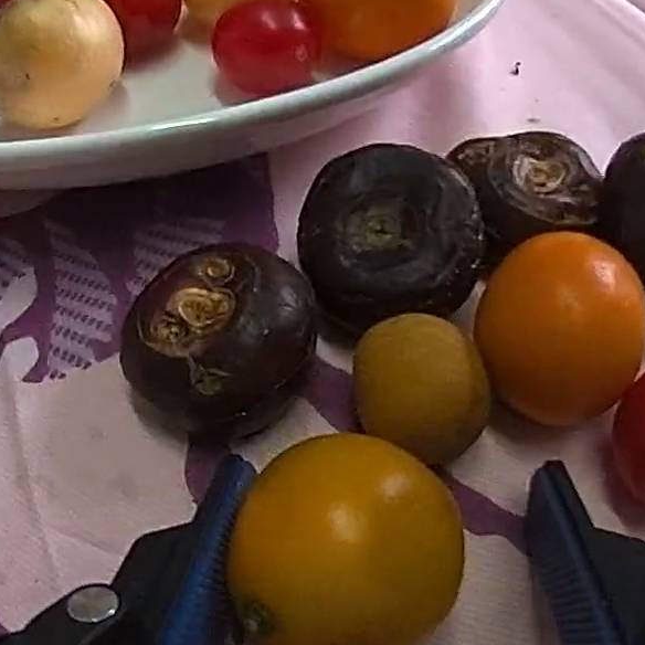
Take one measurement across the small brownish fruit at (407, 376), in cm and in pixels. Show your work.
Actual size ≈ 2.7 cm
Edges: (356, 350), (488, 419)
Size in pixels = √((488 - 356)² + (419 - 350)²) = 149 px
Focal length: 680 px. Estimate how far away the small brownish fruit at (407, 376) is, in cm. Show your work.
Distance = focal length × actual size / size in pixels = 680 × 2.7 / 149 = 12.3 cm
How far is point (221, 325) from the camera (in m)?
0.122
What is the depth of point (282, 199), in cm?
17.1
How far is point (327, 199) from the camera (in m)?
0.145
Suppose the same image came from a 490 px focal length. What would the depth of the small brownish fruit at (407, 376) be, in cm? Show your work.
Distance = focal length × actual size / size in pixels = 490 × 2.7 / 149 = 8.9 cm
